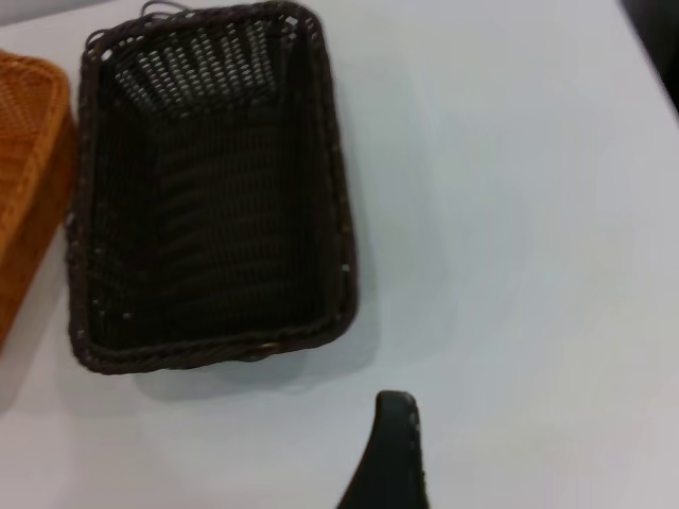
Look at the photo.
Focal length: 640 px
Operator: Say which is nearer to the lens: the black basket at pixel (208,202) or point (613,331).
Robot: point (613,331)
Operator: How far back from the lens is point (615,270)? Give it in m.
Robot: 0.506
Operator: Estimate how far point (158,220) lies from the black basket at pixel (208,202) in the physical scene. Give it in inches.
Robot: 1.9
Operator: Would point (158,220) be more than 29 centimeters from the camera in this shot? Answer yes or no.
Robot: yes
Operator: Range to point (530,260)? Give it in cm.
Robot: 52.0
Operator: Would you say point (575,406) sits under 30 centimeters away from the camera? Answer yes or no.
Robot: no
